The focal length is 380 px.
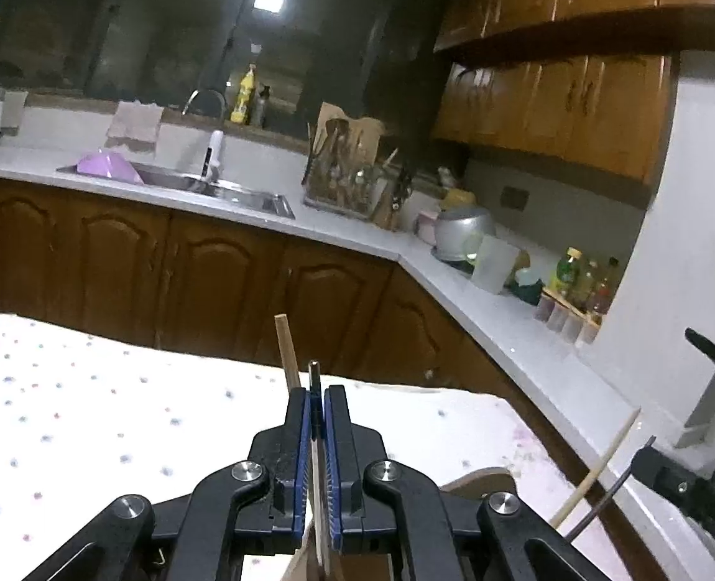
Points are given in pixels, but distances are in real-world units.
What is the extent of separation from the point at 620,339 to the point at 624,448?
0.36 meters

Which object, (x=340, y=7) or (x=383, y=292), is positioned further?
(x=340, y=7)

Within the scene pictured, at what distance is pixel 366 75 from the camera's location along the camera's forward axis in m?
1.63

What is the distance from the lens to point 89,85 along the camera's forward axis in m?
1.28

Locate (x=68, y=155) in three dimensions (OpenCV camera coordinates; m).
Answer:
(-1.136, -0.558, 1.146)

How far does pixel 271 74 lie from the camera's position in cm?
151.8

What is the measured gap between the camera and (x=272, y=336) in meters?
1.23

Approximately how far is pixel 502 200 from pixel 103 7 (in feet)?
6.92

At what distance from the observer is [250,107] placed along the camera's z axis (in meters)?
1.44

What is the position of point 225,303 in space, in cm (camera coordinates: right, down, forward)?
(-41.0, 3.9, 114.7)

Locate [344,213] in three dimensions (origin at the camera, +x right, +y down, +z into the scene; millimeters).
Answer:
(-51, -311, 1540)

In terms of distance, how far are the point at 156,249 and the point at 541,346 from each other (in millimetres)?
1072

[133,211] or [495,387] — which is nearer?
[495,387]

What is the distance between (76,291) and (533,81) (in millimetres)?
1681

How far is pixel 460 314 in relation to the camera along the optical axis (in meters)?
0.86

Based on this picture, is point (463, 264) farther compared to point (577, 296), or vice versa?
point (463, 264)

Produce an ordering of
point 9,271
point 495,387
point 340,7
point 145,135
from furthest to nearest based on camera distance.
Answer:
point 340,7 → point 145,135 → point 9,271 → point 495,387

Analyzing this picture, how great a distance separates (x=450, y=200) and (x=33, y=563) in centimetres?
169.7

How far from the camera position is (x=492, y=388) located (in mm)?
708

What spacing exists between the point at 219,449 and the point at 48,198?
104.7 centimetres

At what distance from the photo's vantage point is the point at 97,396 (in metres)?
0.31

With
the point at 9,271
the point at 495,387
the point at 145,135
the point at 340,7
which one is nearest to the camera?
the point at 495,387

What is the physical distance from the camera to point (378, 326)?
4.190ft
